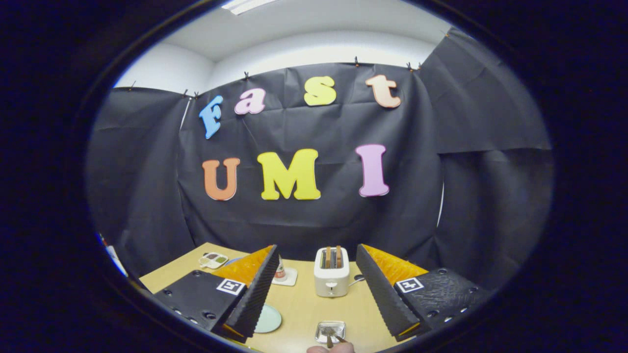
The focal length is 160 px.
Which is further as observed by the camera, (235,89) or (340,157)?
(235,89)

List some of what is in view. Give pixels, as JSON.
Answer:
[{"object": "small tray", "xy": [335, 325]}, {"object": "table", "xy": [304, 304]}]

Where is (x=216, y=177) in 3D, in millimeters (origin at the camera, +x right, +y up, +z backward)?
(-679, 16, -896)

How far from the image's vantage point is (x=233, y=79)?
0.930 meters

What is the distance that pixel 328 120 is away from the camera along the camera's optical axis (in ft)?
2.731

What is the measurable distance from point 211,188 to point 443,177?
145.8 cm

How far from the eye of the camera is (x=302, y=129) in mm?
846

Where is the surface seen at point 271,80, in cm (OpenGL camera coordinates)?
(-33.4, 80.4, -87.1)

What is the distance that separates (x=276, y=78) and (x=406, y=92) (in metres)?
0.880

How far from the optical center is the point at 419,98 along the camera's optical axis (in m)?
0.714

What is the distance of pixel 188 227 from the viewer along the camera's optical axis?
896 millimetres

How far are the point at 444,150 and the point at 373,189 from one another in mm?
497

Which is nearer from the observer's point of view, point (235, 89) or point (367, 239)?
point (367, 239)

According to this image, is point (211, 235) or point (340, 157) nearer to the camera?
point (340, 157)

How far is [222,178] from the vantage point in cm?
89.1

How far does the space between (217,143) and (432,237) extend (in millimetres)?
1568

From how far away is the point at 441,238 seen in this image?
2.047ft

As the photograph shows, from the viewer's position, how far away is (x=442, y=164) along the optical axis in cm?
68.9
